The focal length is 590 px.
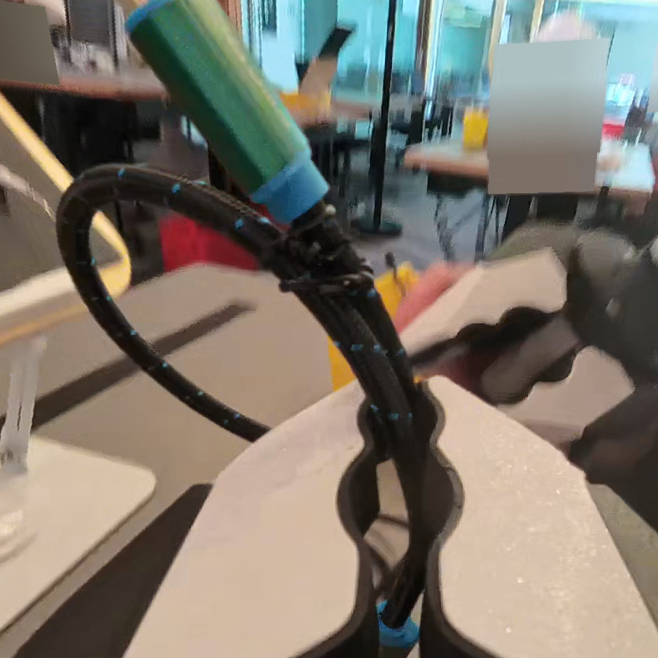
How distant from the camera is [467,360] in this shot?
0.265 metres

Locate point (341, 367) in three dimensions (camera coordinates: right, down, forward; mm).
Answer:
(17, 44, 605)

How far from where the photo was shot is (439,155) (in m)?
1.914

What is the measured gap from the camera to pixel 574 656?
5.9 cm

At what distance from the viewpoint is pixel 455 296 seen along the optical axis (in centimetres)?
21.2

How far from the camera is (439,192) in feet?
6.801

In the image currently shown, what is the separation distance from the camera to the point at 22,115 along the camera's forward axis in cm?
295.7

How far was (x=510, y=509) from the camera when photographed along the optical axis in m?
0.082

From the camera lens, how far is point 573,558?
0.237 feet

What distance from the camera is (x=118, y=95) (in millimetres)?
2370

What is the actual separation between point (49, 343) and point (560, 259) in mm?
668

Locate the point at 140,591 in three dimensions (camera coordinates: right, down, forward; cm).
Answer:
(-2.4, 3.4, 7.4)

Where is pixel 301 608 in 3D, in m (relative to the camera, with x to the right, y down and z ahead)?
(-0.003, 0.035, 0.069)
